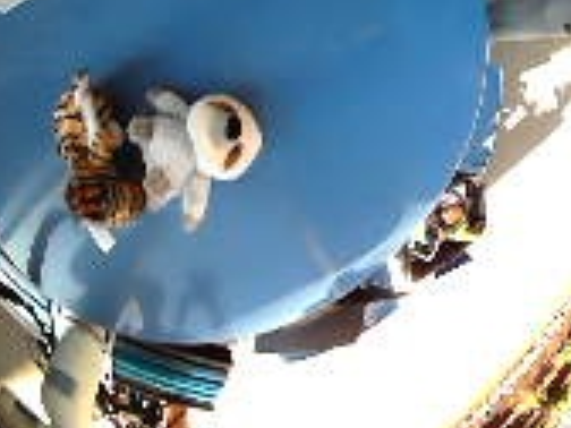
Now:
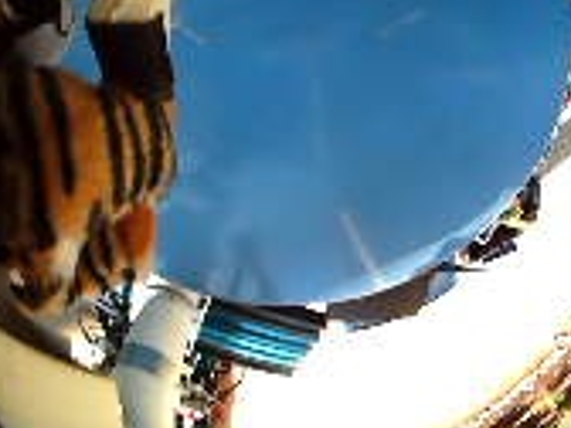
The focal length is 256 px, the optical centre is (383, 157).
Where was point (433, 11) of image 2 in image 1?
[290, 25]
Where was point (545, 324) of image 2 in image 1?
[514, 328]
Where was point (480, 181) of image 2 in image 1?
[369, 209]
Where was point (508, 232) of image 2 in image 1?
[455, 246]
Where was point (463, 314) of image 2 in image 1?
[418, 330]
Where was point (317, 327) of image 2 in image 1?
[222, 364]
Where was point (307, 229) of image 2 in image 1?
[173, 269]
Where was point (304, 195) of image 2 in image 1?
[162, 234]
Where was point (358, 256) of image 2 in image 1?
[233, 296]
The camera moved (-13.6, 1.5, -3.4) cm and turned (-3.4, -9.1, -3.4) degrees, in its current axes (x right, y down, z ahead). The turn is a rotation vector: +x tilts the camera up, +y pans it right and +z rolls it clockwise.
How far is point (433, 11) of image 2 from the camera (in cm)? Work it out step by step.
Same point in image 1: (290, 25)
Lens distortion: too large to triangulate
Estimated depth ≈ 34.1 cm
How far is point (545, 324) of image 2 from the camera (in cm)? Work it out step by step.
Same point in image 1: (514, 328)
Lens distortion: too large to triangulate
Estimated depth ≈ 299.9 cm
